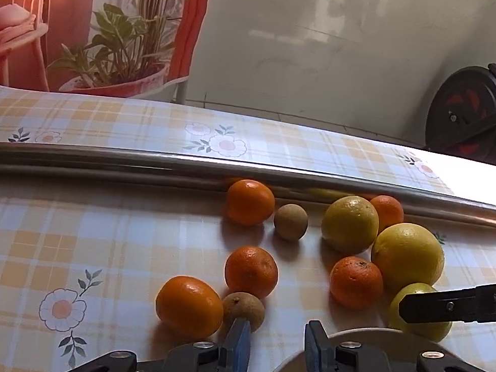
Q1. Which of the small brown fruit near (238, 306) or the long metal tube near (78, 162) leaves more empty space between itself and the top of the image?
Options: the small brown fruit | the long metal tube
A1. the small brown fruit

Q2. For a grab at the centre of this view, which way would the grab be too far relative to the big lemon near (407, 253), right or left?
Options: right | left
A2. left

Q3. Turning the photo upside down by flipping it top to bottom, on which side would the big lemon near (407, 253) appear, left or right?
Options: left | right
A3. right

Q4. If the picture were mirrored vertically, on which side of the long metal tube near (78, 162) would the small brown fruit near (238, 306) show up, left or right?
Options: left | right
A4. right

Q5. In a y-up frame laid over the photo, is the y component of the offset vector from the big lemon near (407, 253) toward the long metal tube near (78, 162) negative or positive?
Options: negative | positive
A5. positive

